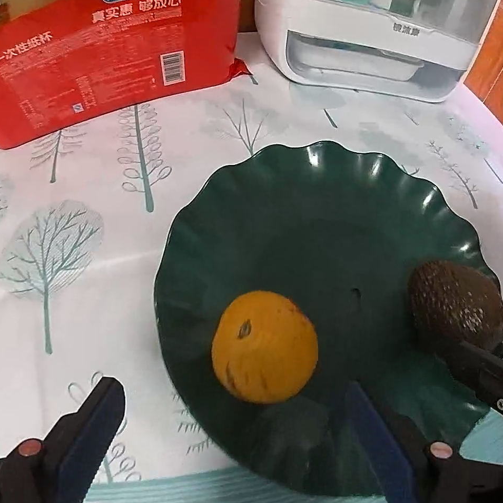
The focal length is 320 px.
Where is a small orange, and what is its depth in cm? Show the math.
Position in the image: (264, 352)
Edge pixels: (247, 401), (284, 297)
Size in pixels = sqrt((284 - 247)**2 + (401 - 297)**2) = 110 px
Actual size ~ 5.2 cm
Distance = focal length * actual size / size in pixels = 320 * 5.2 / 110 = 15.1 cm
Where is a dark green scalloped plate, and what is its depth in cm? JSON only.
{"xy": [323, 225], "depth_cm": 21.6}
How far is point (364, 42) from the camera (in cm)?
22.1
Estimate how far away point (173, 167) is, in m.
0.247
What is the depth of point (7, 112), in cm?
21.5
